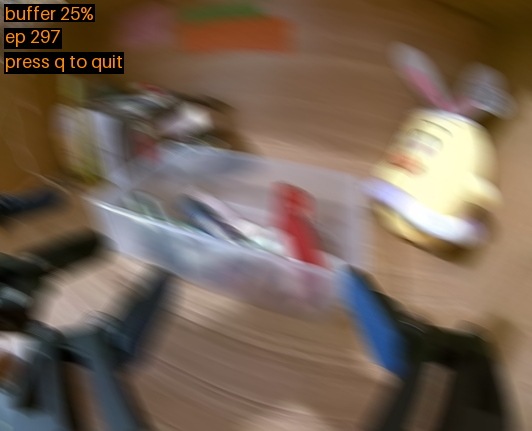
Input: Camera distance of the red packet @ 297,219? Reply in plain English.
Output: The red packet @ 297,219 sits about 0.232 m away.
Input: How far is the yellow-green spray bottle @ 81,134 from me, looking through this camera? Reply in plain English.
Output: The yellow-green spray bottle @ 81,134 sits about 0.314 m away.
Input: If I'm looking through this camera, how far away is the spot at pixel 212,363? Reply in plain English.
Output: I'd estimate 0.164 m.
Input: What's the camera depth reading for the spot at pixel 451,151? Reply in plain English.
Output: Estimated at 0.199 m.
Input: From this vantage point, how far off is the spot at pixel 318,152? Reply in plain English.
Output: Depth: 0.395 m.
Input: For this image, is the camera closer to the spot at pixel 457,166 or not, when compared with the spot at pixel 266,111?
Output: Yes
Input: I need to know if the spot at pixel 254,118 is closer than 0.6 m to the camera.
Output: Yes
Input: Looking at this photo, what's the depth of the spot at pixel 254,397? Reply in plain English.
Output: Somewhere near 0.143 m.
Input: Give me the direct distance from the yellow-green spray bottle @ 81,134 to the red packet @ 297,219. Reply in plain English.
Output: The distance is about 0.392 m.
